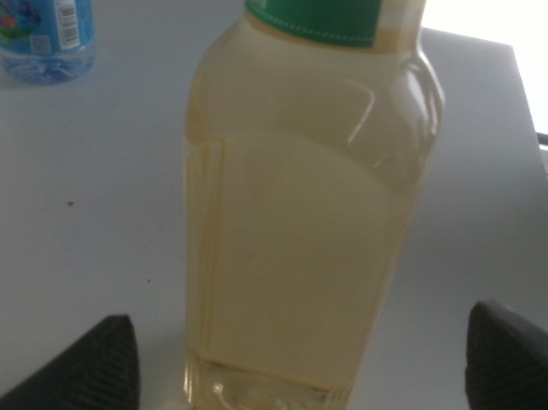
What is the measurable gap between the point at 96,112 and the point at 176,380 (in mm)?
209

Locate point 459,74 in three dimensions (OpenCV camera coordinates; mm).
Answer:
(162, -114, 479)

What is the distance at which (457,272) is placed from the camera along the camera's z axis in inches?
11.06

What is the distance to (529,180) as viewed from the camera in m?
0.358

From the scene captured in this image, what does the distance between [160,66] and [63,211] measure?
177 mm

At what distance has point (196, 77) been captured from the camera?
0.394m

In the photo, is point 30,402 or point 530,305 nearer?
point 30,402

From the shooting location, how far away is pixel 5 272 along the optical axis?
0.807 ft

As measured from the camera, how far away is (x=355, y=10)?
6.22 inches

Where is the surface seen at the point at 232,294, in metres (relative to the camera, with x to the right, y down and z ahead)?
(-0.011, 0.025, 0.153)

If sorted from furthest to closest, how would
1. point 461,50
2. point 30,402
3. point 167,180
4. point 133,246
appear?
point 461,50 > point 167,180 > point 133,246 > point 30,402

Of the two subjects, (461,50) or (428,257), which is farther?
(461,50)

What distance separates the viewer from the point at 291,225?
0.450 ft

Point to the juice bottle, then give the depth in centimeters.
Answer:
(306, 222), 13.7 centimeters

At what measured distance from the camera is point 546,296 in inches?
10.81

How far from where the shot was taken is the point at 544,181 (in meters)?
0.359

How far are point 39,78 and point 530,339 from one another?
0.364 meters

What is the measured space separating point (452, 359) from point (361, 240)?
0.406 feet
